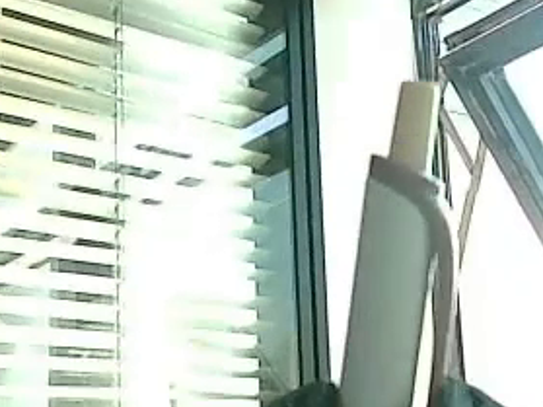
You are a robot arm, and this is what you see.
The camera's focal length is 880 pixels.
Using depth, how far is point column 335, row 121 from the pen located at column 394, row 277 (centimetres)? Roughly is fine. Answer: Estimated: 81 centimetres.
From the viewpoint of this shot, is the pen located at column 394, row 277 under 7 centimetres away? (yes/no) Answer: no
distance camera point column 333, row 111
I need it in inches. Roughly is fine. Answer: Maybe 36 inches.
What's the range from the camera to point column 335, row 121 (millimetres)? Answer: Estimated at 925 millimetres.
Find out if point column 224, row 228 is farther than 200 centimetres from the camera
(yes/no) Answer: no
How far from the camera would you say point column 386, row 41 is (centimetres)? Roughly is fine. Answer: 99 centimetres or so.
